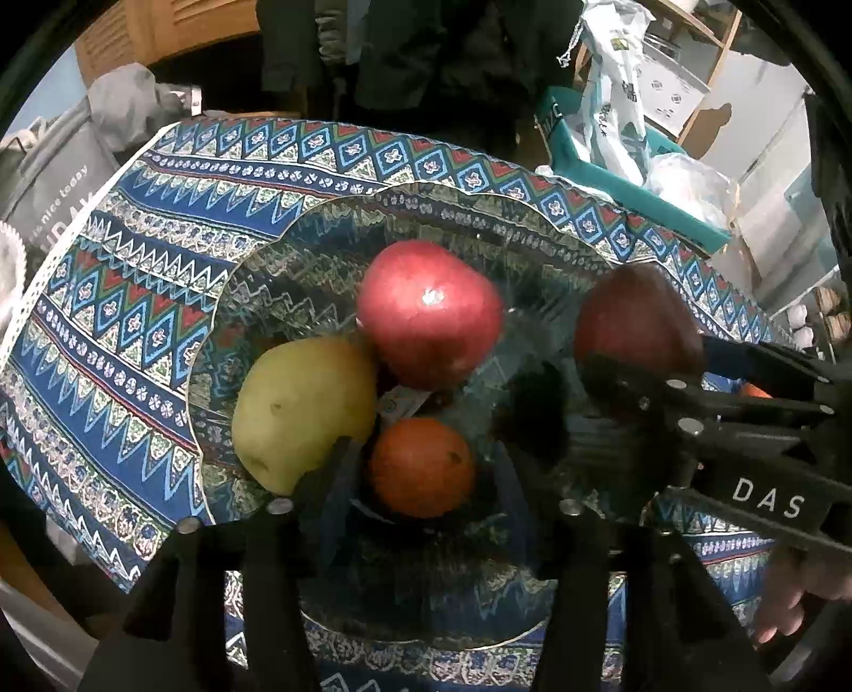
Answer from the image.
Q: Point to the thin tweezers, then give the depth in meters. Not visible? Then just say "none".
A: none
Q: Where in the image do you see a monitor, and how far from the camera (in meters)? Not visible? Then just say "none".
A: none
Q: Any yellow-green pear in view?
A: Yes.
Q: Could you tell me the width of the bright red apple, in meters? Not visible? Then just say "none".
A: 0.067 metres.
